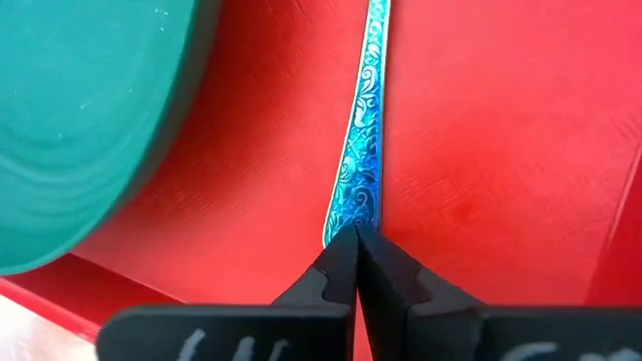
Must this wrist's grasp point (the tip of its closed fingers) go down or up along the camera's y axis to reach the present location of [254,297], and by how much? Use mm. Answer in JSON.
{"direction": "down", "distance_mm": 30}

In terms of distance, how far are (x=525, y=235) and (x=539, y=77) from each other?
0.047 meters

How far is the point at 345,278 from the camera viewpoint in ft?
0.225

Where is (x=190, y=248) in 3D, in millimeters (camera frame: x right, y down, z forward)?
(-59, 30, 145)

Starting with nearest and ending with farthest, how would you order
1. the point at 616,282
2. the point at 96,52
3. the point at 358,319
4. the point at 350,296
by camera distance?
the point at 350,296 < the point at 616,282 < the point at 358,319 < the point at 96,52

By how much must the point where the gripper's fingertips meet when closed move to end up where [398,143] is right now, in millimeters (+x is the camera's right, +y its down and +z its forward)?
(15, -31, 0)

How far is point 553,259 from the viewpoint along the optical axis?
0.097m

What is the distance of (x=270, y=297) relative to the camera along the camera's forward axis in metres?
0.133

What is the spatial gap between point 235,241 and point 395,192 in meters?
0.069

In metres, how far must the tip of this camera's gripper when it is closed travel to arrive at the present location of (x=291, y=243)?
0.029

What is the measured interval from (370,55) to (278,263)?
0.276ft

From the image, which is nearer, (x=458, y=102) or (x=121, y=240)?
(x=458, y=102)

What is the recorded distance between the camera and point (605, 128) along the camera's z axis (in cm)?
9.0

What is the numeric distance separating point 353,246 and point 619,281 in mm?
76

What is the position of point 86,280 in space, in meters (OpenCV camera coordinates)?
(-0.116, 0.049, 0.159)

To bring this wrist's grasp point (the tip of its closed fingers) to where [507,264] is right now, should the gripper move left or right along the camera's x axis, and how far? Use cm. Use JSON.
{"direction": "right", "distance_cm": 4.7}

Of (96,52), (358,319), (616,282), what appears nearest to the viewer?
(616,282)

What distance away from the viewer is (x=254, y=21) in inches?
4.85

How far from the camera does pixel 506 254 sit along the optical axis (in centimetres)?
10.1

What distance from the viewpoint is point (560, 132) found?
9.3 cm

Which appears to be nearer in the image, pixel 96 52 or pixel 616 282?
pixel 616 282

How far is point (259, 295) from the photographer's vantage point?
135 mm

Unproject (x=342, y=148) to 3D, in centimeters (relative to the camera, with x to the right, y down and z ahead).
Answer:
(0.7, -1.1, 11.5)

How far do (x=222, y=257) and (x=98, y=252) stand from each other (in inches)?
3.05

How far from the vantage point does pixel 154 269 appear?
0.153 meters

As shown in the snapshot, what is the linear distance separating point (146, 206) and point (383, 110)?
115 millimetres

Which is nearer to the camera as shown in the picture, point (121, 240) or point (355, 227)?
point (355, 227)
